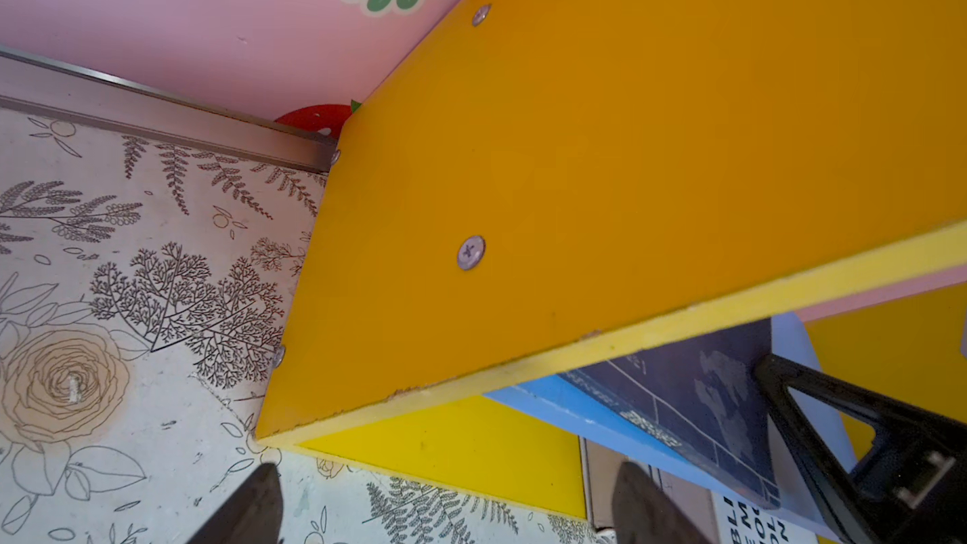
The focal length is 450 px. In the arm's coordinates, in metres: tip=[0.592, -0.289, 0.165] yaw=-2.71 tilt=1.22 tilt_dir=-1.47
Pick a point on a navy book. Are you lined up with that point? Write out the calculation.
Navy book: at (683, 390)
Going straight down, the gripper lands at: (200, 538)
Error right in the image ≈ 0.117 m
Error up in the image ≈ 0.041 m
Image right, in the arm's axes = (cos(yaw), sin(yaw)) = (cos(-2.71), sin(-2.71)) = (-0.908, -0.418)
Image up, in the arm's axes = (-sin(yaw), cos(yaw)) = (0.418, -0.908)
Move = error right * image right + error up * image up = 0.117 * (-0.908, -0.418) + 0.041 * (0.418, -0.908) = (-0.089, -0.086) m
New position = tip + move = (0.592, -0.289) + (-0.089, -0.086) = (0.503, -0.375) m
Length of the move = sqrt((-0.089)^2 + (-0.086)^2) = 0.124 m
Lined up (within 0.02 m)? 0.124 >= 0.02, so no
